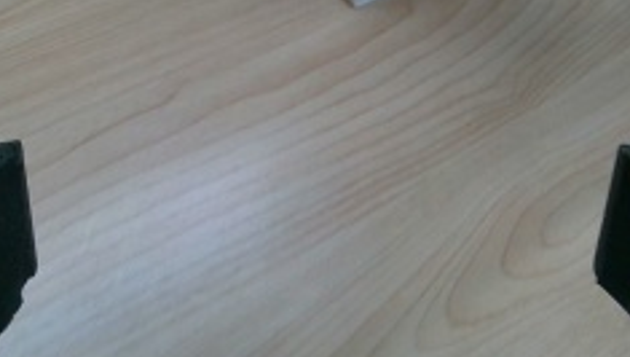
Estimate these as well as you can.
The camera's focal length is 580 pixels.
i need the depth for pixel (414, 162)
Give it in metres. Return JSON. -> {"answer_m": 0.235}
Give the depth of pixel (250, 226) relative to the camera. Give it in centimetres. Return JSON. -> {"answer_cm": 20.6}
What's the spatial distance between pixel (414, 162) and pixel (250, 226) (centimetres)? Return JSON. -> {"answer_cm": 7.2}
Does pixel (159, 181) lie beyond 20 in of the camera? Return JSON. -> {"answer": false}
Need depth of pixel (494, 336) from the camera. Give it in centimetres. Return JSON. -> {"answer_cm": 20.2}
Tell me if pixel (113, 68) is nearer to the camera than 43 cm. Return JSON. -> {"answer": true}
